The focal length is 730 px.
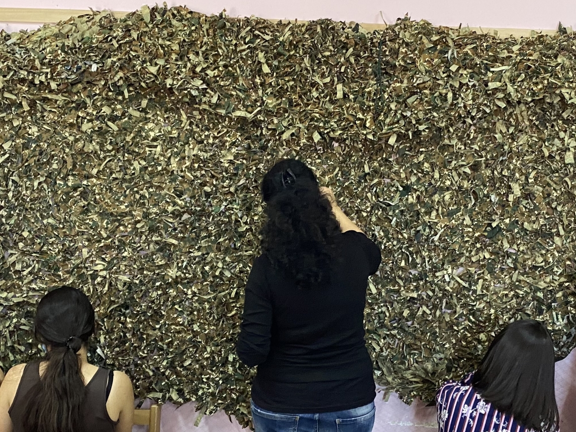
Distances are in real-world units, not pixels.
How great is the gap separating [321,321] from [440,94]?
2.77 feet

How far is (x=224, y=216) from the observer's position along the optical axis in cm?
243

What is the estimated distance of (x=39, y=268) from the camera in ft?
8.31

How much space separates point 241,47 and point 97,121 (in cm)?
54

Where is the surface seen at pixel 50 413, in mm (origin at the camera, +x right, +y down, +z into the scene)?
(-656, 550, 2067)

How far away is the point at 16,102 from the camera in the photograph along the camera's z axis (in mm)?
2480

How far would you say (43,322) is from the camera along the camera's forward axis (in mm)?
2114

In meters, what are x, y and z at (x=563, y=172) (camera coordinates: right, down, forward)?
(0.90, -0.14, 2.32)

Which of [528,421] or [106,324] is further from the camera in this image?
[106,324]

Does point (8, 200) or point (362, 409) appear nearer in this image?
point (362, 409)

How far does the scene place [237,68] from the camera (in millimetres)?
2384

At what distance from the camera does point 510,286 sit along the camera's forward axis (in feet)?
7.81

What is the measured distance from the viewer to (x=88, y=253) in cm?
250

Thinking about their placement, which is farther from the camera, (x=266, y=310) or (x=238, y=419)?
(x=238, y=419)

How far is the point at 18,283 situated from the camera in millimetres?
2542

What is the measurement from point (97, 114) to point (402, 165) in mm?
1021

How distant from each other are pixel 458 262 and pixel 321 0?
0.98 m

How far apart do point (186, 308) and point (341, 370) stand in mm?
670

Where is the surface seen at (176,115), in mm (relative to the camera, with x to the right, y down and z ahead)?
(-362, -332, 2433)

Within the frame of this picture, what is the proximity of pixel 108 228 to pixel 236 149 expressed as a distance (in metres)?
0.51

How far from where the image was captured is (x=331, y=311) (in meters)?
1.99
